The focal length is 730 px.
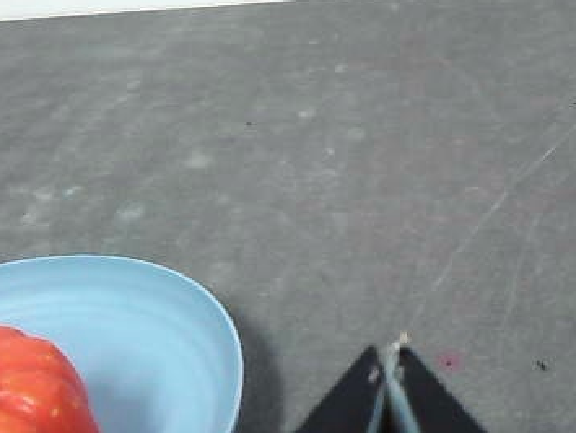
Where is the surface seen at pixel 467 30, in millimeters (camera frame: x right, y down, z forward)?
(153, -160, 617)

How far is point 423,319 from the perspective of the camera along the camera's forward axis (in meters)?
0.32

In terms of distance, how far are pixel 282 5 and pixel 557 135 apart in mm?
390

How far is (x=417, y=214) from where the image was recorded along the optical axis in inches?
15.29

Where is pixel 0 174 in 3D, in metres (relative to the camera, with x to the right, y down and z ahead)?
(-0.181, -0.026, 0.501)

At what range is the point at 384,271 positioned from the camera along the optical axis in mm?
352

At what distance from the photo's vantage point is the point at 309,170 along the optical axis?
447 mm

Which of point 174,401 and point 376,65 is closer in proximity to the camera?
point 174,401

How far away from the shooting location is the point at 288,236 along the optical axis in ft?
1.28

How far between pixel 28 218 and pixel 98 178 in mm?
51

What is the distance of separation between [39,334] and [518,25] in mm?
457

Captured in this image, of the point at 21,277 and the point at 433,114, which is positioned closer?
the point at 21,277

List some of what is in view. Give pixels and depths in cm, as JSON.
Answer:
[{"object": "plate", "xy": [171, 349], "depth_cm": 32.0}]

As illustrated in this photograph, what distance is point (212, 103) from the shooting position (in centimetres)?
55.5

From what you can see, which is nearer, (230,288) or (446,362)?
(446,362)

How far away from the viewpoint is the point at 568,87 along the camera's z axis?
0.49 m

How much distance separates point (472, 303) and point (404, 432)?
9.15 inches

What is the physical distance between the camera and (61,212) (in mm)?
449
